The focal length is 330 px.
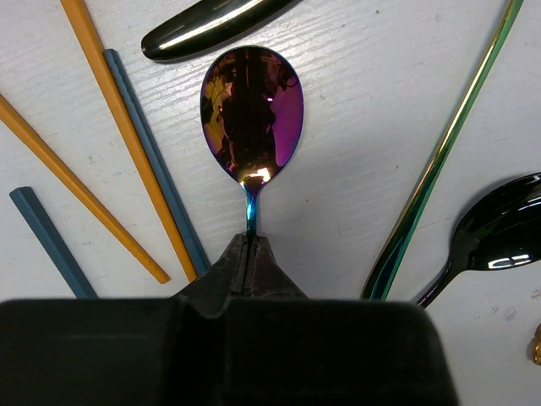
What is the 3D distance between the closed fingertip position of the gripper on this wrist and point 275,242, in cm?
1.1

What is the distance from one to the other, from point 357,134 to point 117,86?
0.102m

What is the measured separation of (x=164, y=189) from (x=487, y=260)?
0.140 m

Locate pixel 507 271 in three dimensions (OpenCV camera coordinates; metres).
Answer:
(0.112, 0.030, 0.151)

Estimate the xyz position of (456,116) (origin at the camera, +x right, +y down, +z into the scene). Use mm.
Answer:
(79, -37, 136)

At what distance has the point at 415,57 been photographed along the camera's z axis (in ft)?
0.433

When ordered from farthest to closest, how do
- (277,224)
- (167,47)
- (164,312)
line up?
(277,224)
(167,47)
(164,312)

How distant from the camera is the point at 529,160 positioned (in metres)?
0.140

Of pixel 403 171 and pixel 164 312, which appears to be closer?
pixel 164 312

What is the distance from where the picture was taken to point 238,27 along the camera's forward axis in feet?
0.422

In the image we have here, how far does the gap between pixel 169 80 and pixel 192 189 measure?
4.6cm

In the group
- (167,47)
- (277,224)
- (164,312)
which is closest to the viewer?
(164,312)

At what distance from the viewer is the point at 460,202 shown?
14.5 cm

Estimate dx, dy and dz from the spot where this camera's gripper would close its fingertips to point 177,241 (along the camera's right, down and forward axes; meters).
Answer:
(-0.034, -0.001, 0.001)

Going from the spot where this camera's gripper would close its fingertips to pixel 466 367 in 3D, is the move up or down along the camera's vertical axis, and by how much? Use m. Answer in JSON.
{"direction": "down", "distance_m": 0.064}

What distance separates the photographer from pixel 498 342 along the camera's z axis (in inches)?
6.30

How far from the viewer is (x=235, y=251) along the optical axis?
4.69 inches

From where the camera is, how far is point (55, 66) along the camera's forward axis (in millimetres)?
137

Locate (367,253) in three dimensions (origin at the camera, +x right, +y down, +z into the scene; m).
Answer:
(0.047, 0.022, 0.151)

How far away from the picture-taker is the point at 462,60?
132 mm

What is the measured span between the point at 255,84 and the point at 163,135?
46 millimetres

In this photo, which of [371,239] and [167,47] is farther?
[371,239]

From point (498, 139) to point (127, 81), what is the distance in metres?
0.157

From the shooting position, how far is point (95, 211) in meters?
0.148

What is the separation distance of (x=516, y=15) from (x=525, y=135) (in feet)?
0.154

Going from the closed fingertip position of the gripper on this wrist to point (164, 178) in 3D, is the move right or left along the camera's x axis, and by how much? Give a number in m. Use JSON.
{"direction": "left", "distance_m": 0.038}
